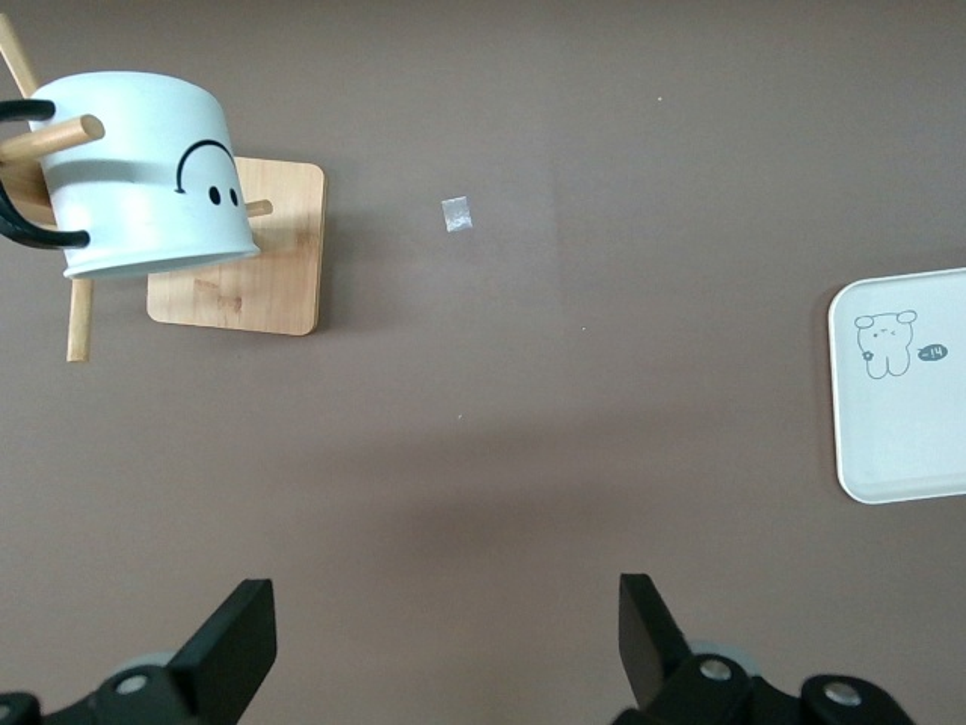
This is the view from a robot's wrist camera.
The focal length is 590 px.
Operator: Placing a thin print of this photo face down on a lightbox and looking down through the paper, which side would the cup appear on: left or right?
Robot: right
Operator: Scanning the gripper left-to-right across the camera view, does it line up with the cup after or before crossing where it is now?
Robot: before
